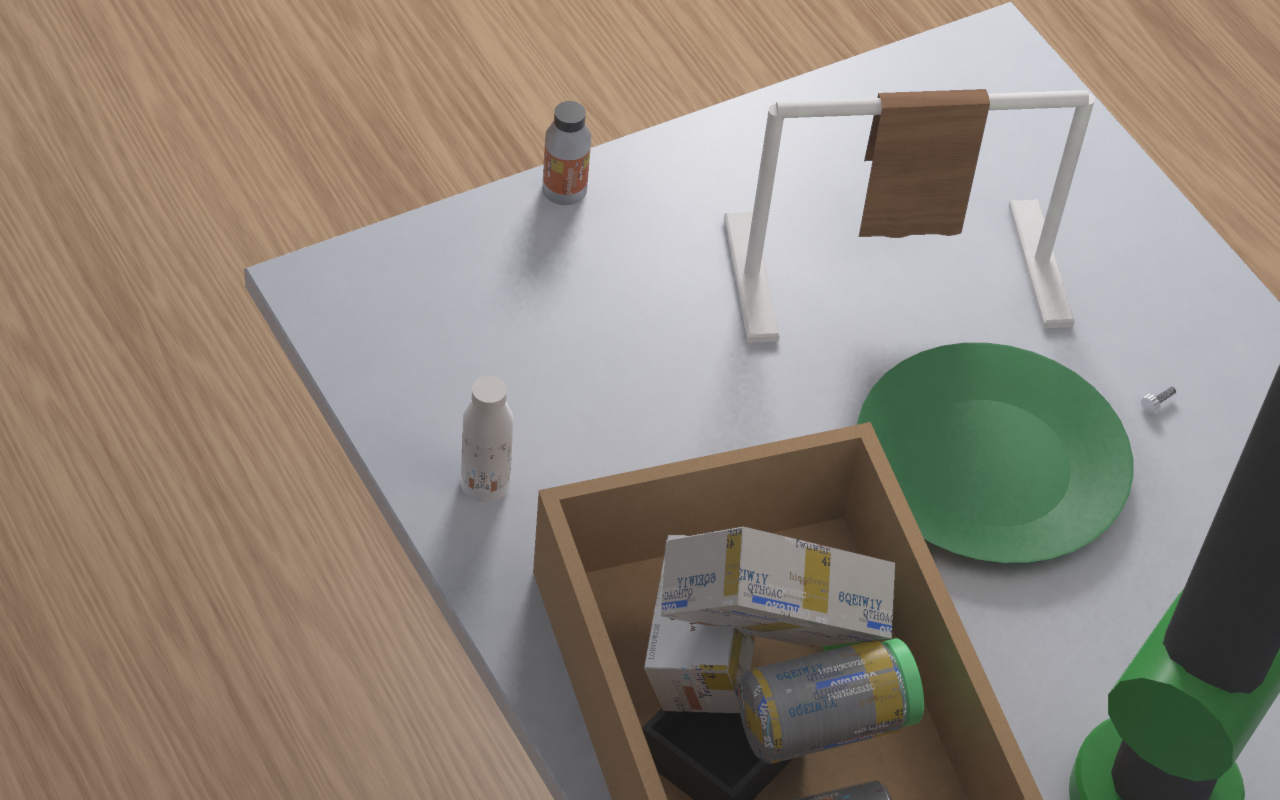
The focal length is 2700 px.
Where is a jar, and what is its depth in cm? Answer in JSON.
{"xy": [830, 699], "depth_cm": 213.8}
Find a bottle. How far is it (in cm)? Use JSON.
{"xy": [487, 441], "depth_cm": 234.3}
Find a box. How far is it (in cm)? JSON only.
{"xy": [778, 588], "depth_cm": 211.1}
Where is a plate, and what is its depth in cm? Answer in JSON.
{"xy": [1001, 451], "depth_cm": 248.5}
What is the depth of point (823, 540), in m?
2.407
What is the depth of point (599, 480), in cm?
228.5
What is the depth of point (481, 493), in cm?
240.1
